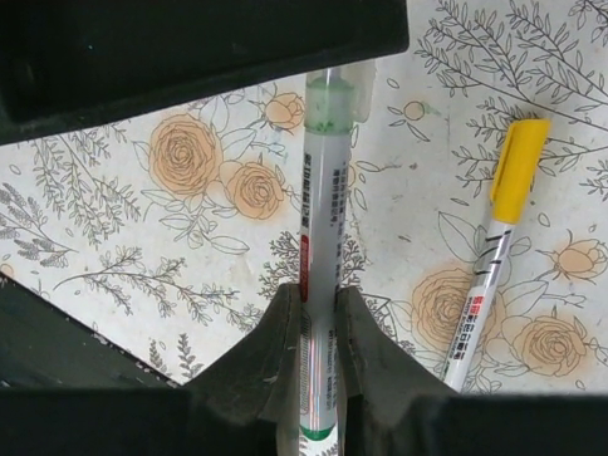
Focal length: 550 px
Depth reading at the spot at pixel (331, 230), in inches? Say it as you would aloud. Five inches
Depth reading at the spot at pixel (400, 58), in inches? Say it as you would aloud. Nine inches
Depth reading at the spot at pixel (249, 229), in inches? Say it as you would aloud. Ten inches
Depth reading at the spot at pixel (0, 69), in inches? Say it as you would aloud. Three inches
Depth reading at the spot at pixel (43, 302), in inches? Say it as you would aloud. Twelve inches
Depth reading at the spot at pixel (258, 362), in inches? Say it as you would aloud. Four inches
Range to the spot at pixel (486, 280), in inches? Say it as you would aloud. Nine inches
